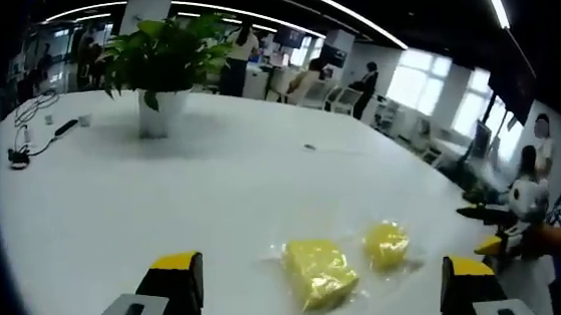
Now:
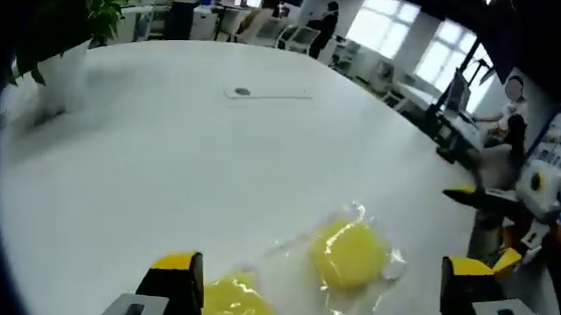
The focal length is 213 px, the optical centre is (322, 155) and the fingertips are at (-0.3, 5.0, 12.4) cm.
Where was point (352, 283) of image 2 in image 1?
[388, 262]
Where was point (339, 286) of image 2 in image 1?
[380, 262]
